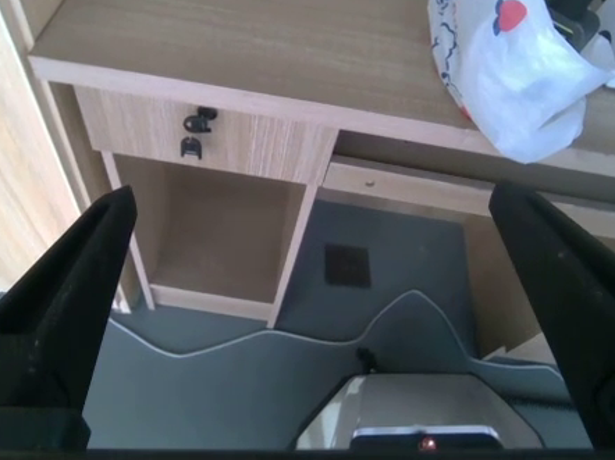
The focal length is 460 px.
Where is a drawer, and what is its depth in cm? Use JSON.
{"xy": [260, 146], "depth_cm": 52.9}
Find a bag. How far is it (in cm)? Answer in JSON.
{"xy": [516, 77], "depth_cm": 37.7}
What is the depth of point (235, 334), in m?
1.029
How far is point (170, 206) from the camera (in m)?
1.025
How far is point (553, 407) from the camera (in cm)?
99.8
